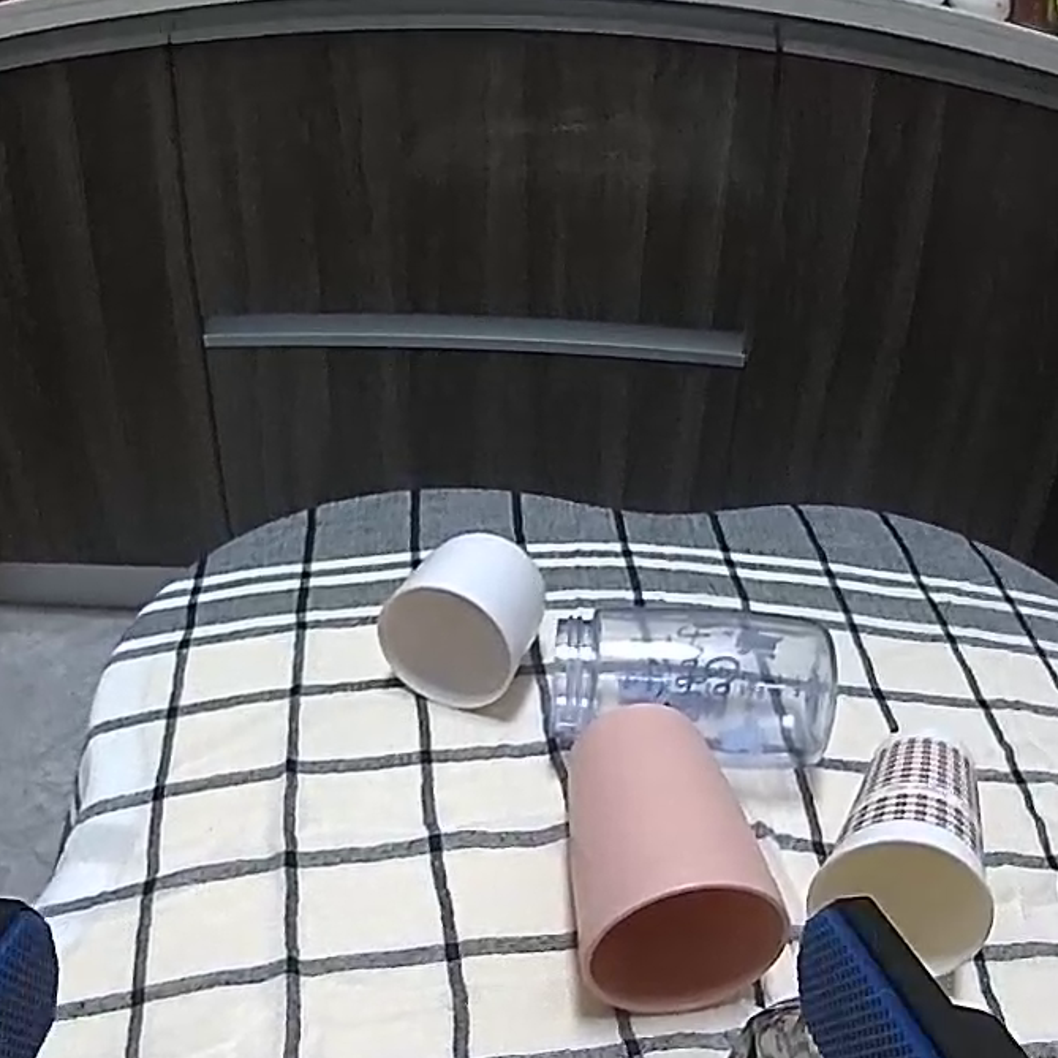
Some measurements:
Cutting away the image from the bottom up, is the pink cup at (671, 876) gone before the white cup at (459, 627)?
Yes

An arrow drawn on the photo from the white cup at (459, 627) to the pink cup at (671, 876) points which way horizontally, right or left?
Right

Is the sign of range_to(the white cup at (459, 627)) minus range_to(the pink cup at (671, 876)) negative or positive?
Positive

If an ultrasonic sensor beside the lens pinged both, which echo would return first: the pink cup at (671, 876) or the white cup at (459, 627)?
The pink cup

